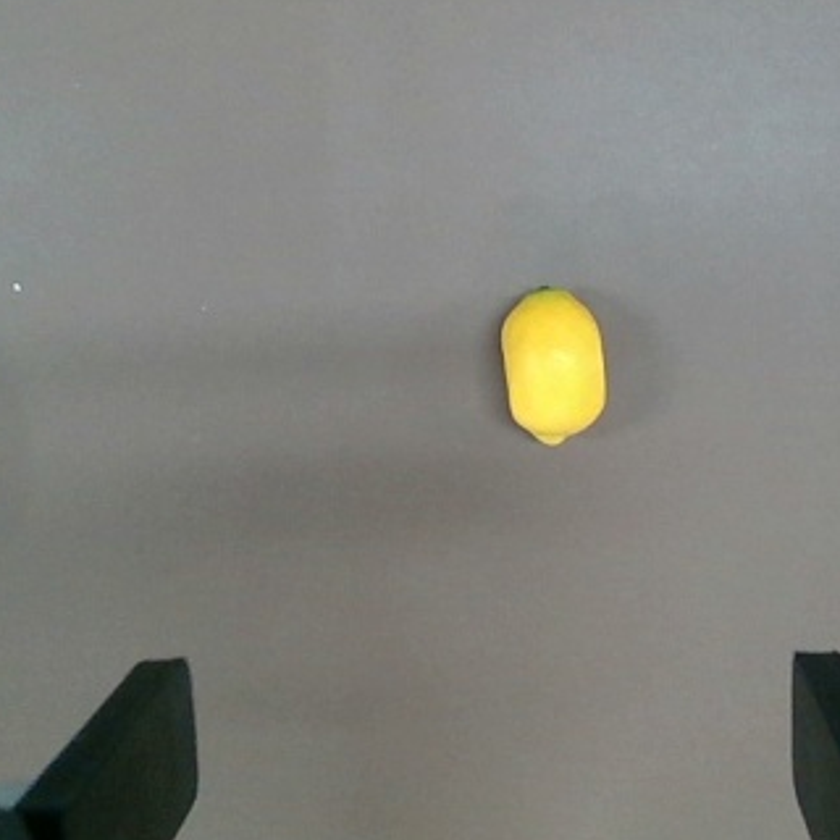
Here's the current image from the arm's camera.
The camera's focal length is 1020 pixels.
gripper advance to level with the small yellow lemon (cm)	40.7
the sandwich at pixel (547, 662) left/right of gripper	no sandwich visible
